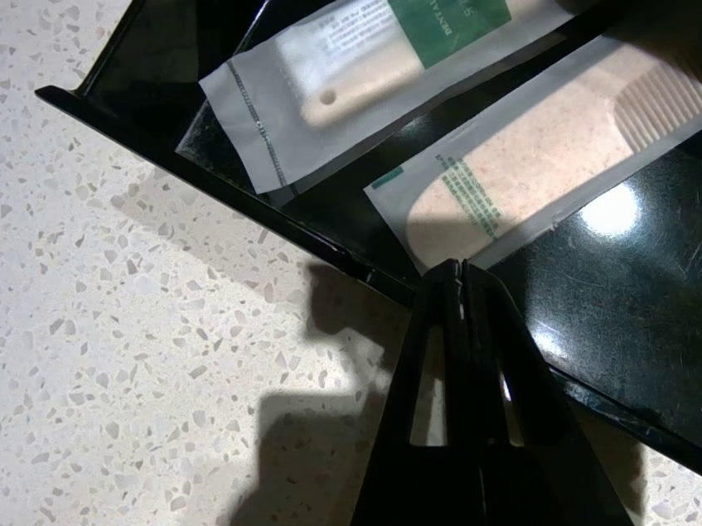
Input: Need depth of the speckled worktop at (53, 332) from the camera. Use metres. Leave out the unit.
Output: 0.173
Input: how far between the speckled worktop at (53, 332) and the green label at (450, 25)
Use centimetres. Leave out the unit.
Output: 15.6
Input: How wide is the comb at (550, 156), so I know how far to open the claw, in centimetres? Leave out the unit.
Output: 3.5
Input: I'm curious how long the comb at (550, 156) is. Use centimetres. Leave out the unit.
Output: 8.8
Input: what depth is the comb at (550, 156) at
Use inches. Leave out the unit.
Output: 5.6
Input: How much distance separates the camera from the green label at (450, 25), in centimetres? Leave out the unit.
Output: 14.4
